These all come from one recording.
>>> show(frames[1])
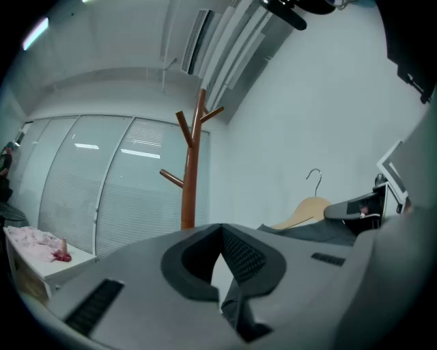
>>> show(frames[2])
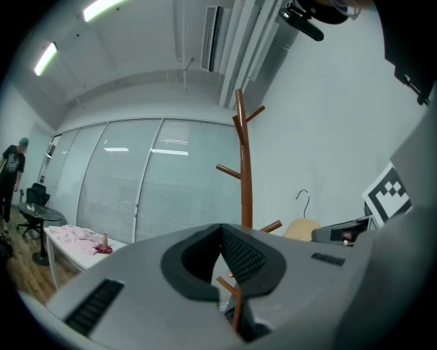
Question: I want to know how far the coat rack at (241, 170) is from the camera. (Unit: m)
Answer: 0.30 m

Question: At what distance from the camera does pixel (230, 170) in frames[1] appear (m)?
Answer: 1.23 m

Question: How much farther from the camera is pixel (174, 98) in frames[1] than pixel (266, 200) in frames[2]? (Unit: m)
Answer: 0.35 m

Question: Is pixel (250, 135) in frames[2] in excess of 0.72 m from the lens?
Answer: yep

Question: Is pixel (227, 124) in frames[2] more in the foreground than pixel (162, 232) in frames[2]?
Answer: nope

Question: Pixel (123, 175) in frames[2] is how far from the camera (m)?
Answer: 0.89 m

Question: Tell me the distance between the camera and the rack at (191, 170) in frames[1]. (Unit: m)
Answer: 0.24 m

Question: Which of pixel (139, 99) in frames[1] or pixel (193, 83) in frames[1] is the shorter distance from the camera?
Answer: pixel (139, 99) in frames[1]

